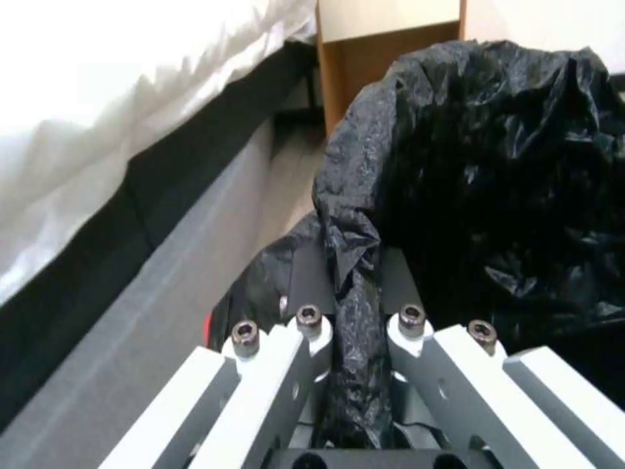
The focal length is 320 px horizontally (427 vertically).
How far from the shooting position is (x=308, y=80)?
4.164 ft

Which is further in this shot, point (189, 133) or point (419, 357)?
point (189, 133)

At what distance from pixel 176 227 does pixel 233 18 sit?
0.883 ft

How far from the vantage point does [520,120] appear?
165 mm

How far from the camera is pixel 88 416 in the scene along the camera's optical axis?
0.328 meters

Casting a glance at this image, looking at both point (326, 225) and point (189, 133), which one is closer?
point (326, 225)

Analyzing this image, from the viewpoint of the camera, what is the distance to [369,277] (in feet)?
0.338

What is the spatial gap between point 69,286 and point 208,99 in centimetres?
26.6

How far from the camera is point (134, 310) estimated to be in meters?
0.385

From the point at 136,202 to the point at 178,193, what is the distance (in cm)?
8.3

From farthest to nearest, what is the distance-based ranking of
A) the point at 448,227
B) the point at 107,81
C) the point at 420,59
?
1. the point at 107,81
2. the point at 448,227
3. the point at 420,59

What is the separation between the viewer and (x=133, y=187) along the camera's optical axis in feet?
1.327

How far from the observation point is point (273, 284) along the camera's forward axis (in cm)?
13.8

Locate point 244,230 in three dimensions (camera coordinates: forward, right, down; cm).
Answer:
(69.5, -15.2, -1.1)

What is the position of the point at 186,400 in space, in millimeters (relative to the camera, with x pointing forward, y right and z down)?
(71, -28, 27)

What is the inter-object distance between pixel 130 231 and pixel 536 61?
43.0 cm

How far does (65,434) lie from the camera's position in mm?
307

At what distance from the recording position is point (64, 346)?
32.3 cm

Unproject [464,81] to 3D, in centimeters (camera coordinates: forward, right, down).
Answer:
(15.3, 7.2, -5.6)

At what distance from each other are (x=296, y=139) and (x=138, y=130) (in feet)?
2.940

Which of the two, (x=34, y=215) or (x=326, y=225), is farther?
(x=34, y=215)

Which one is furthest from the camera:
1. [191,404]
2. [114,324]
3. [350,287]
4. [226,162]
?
[226,162]
